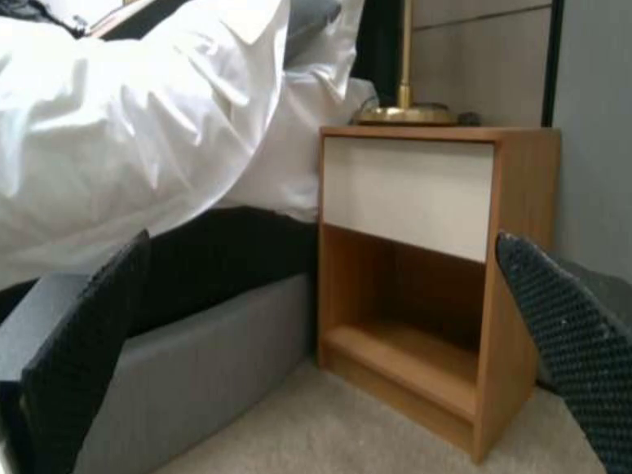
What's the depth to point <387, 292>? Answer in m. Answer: ~1.061 m
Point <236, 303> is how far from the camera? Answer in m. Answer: ~0.750 m
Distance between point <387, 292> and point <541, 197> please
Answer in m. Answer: ~0.407 m
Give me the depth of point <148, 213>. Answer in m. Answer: ~0.548 m
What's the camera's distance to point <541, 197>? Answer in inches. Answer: ~30.6 in
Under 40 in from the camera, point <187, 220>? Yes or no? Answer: Yes
